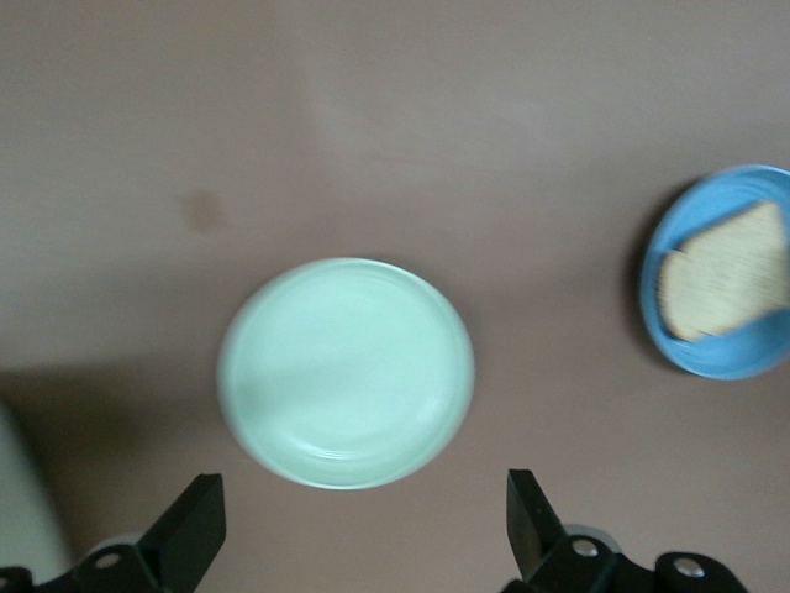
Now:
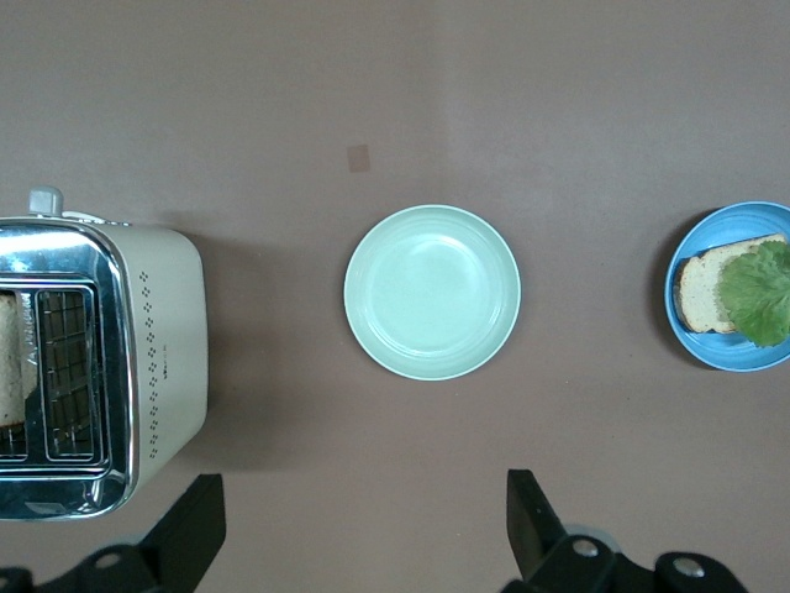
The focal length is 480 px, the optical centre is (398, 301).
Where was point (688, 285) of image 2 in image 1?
[669, 287]
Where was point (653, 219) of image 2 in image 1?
[616, 210]
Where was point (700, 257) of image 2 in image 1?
[680, 250]
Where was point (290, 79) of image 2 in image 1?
[61, 111]
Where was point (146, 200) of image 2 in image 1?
out of view
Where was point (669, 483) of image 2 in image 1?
[676, 509]
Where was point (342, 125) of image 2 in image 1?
[165, 167]
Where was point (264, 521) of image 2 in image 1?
out of view
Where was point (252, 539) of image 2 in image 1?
out of view
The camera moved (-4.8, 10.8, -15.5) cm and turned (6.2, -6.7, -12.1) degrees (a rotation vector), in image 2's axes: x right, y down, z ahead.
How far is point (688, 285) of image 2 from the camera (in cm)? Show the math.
Same point in image 1: (669, 287)
Lens distortion: small
Corrected for the turn = (669, 287) rotated by (-6.2, 6.7, 12.1) degrees = (742, 408)
Parallax in y = 408 - 285 = 123 px
Pixels from centre = 408 - 301 = 107 px
Depth = (focal length * move down - pixels from centre * move ahead) / parallax = (480 * 10.8 - 107 * (-15.5)) / 123 = (5184 - (-1658.5)) / 123 = 6842.5 / 123 = 55.6 cm
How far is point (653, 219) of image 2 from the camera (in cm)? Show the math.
Same point in image 1: (616, 210)
Lens distortion: small
Corrected for the turn = (616, 210) rotated by (-6.2, 6.7, 12.1) degrees = (695, 315)
Parallax in y = 315 - 219 = 96 px
Pixels from centre = 315 - 301 = 14 px
Depth = (focal length * move down - pixels from centre * move ahead) / parallax = (480 * 10.8 - 14 * (-15.5)) / 96 = (5184 - (-217)) / 96 = 5401 / 96 = 56.3 cm
